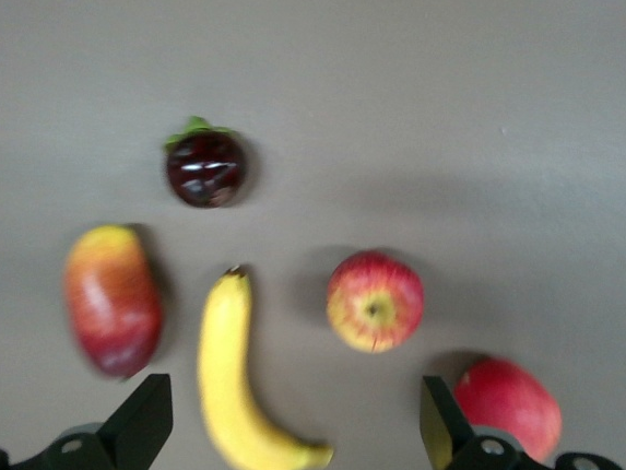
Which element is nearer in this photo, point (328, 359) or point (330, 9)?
point (330, 9)

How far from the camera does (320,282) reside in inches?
14.23

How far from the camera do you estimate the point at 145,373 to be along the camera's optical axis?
1.243ft

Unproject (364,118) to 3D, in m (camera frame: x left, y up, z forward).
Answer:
(-0.041, 0.094, 0.341)

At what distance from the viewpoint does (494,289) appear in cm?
35.6

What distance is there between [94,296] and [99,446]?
0.765ft

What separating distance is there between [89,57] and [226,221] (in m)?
0.17

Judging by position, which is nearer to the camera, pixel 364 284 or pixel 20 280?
pixel 364 284

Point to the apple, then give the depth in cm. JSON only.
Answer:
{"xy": [375, 302], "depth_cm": 29.9}

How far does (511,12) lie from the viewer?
12.80 inches

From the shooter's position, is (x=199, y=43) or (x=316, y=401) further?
(x=316, y=401)

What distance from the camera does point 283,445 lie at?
362 mm

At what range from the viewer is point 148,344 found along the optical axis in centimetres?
33.3

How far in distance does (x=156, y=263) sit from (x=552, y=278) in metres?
0.34

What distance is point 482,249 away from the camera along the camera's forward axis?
352 millimetres

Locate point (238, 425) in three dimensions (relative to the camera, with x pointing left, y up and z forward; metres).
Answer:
(0.060, -0.155, 0.344)

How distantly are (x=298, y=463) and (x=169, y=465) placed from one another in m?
0.12

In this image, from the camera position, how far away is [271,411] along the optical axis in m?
0.38

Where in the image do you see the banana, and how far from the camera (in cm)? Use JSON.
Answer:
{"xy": [233, 375], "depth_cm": 34.0}
